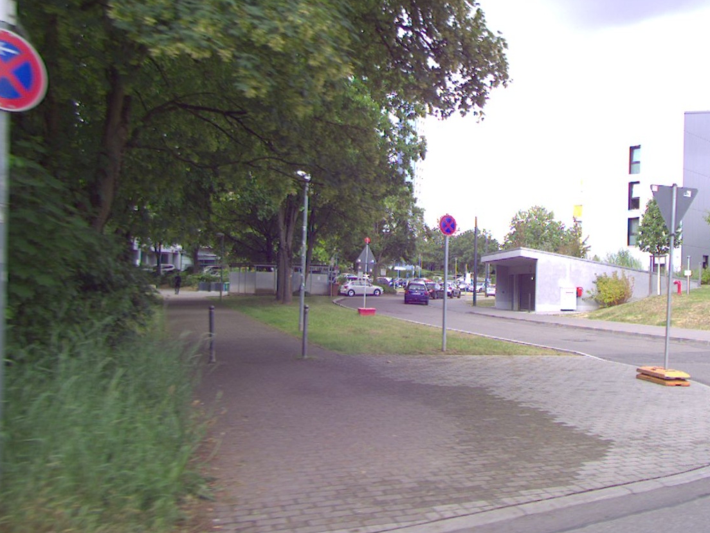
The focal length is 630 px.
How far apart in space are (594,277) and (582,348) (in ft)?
64.1

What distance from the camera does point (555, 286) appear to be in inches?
1277

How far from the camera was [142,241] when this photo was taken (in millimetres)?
10292

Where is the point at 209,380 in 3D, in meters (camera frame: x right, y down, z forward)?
(-1.94, 1.48, 8.80)

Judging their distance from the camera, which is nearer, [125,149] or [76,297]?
[76,297]

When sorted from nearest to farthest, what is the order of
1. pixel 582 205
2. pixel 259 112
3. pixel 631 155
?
pixel 259 112
pixel 631 155
pixel 582 205

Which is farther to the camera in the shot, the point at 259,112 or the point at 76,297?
the point at 259,112

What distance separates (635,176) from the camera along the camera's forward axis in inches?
1933

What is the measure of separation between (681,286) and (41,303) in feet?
99.0

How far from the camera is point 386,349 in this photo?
39.5 ft

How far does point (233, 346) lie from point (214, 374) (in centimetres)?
333

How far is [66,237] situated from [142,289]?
1.84m

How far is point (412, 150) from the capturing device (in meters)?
32.2

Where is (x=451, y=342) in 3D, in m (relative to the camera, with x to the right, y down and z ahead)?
(2.06, 1.56, 13.30)

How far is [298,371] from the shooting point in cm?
958

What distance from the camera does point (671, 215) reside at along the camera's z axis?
9529mm

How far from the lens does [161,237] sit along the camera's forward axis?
9642 millimetres

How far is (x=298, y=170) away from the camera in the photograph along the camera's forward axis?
9079 millimetres

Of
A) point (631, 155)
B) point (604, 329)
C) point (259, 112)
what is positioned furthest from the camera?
point (631, 155)

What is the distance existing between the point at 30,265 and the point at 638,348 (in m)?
13.0

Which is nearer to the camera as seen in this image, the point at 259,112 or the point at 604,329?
the point at 259,112

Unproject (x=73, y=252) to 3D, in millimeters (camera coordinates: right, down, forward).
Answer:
(-2469, -119, 5925)

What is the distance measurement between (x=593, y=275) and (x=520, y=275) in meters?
7.97
